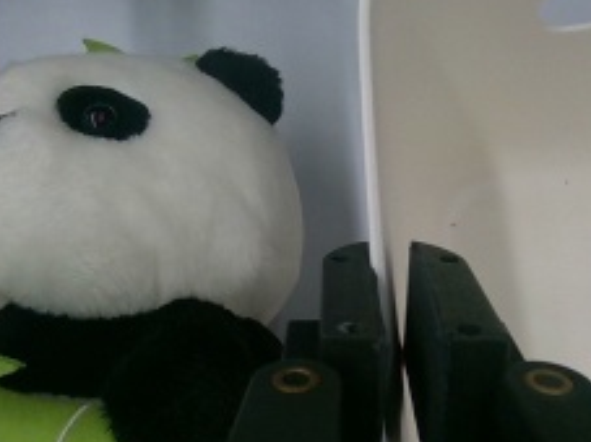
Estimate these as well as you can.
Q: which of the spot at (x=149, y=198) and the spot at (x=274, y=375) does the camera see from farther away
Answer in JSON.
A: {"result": "spot at (x=149, y=198)"}
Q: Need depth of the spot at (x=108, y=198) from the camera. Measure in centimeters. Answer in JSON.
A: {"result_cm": 15.6}
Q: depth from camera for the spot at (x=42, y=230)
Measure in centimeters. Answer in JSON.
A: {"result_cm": 15.1}
